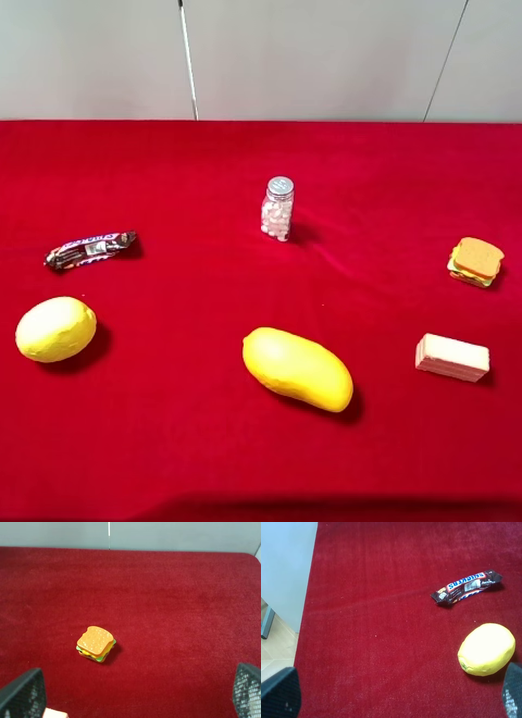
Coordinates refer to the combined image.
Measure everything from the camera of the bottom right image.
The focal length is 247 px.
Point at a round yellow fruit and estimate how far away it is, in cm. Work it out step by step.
Location: (486, 649)
Edge pixels: (465, 671), (507, 628)
Size in the image = √((507 - 465)² + (671 - 628)²) = 60 px
Real size ≈ 8.0 cm
Depth = focal length · real size / size in the image = 247 · 8.0 / 60 = 32.9 cm
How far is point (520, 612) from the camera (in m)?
0.396
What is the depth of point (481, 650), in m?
0.317
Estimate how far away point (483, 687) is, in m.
0.343
